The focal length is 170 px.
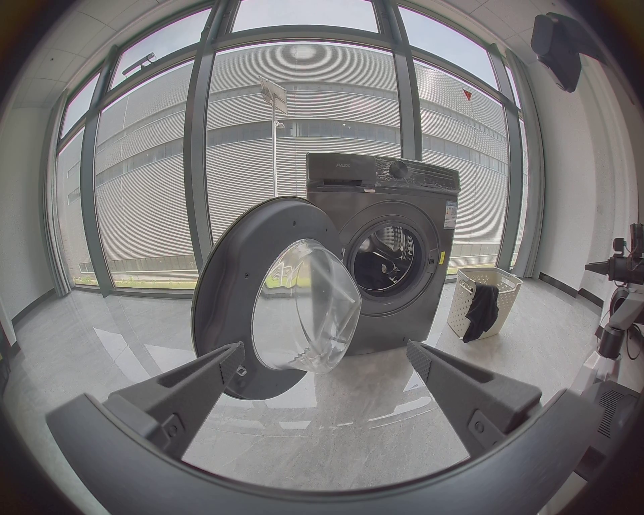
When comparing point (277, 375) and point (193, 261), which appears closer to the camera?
point (277, 375)

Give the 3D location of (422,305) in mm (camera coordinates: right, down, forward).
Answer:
(450, 217, 690)

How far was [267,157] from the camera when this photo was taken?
1039 millimetres

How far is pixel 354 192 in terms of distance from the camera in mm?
517

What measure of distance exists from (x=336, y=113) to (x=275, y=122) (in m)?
0.421

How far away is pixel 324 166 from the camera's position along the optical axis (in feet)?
1.586

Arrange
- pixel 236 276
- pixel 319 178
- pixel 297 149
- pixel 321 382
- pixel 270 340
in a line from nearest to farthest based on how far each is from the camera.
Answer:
pixel 236 276, pixel 270 340, pixel 319 178, pixel 321 382, pixel 297 149

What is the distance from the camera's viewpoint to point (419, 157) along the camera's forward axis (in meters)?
0.973

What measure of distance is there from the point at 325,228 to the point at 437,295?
2.070ft

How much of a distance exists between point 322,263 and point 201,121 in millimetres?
1317

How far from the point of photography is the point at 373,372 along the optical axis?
65.6cm

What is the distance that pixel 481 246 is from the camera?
4.640 feet

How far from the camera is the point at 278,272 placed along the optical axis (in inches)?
11.27

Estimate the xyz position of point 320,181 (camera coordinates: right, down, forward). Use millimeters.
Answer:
(-1, -226, 496)

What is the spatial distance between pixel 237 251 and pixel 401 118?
143.6 cm

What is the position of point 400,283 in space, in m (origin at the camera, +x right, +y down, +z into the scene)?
(0.340, 0.115, 0.707)

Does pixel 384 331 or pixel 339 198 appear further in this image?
pixel 384 331

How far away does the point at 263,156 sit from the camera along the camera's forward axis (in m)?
1.036

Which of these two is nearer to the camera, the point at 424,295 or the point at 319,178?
the point at 319,178

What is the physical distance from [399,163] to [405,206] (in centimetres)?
14.5

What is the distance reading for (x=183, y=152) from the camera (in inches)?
32.32

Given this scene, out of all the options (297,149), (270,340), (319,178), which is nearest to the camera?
(270,340)

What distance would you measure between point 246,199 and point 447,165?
1570 mm
